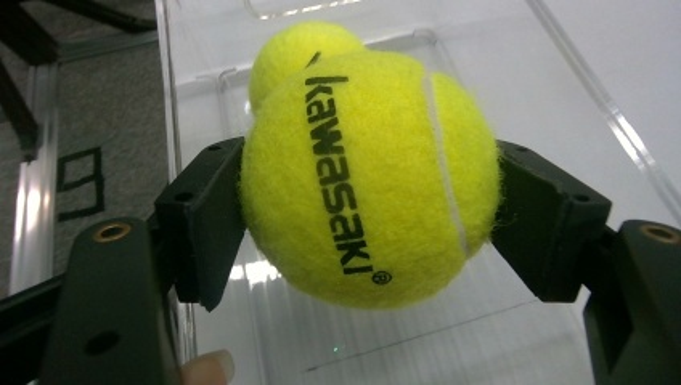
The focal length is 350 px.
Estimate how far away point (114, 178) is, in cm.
94.7
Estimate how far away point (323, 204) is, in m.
0.078
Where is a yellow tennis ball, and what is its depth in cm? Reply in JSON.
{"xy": [313, 40], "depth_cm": 15.7}
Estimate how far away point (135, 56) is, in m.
1.110
